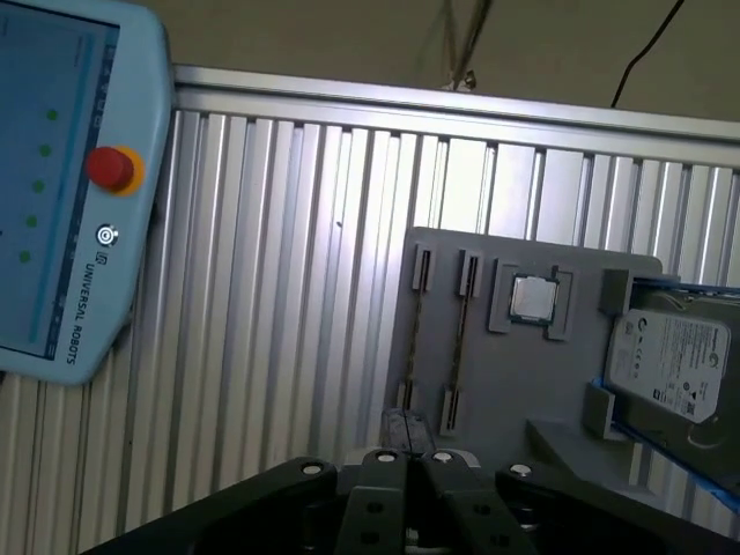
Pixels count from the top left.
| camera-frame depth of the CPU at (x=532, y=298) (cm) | 35.5 |
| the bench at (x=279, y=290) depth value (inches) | 14.9 |
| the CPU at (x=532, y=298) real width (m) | 0.033 |
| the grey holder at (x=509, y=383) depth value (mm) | 369 |
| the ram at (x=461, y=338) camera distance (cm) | 36.5 |
